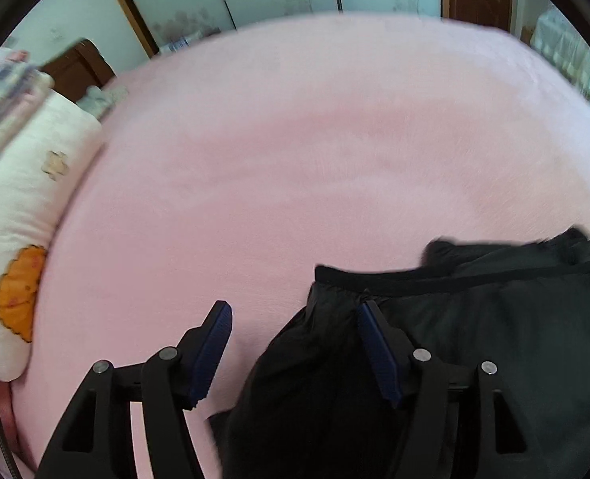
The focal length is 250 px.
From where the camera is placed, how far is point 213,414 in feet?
0.488

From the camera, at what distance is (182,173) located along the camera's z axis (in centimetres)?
29.6

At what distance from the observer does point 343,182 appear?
237mm

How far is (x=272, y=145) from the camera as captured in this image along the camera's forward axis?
287mm

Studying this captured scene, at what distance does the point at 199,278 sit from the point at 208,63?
0.647 m

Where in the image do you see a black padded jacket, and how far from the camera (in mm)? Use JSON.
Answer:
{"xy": [493, 352], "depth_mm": 118}

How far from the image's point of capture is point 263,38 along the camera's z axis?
0.573 m

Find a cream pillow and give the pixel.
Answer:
(21, 212)

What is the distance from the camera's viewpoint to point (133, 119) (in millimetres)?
461

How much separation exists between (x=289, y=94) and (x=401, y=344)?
0.377 metres

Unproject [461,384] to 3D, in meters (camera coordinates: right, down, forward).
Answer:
(0.060, 0.052, 0.063)

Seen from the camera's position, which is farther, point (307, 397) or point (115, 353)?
point (115, 353)

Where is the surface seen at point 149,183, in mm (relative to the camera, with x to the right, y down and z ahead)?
(-206, -80, 303)

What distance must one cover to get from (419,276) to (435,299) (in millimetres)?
22

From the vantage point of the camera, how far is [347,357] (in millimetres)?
136

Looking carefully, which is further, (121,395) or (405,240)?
(405,240)

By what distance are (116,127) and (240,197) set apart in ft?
1.739

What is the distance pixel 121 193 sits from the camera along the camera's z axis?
1.021 ft

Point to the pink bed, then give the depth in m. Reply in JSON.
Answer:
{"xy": [293, 152], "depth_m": 0.271}
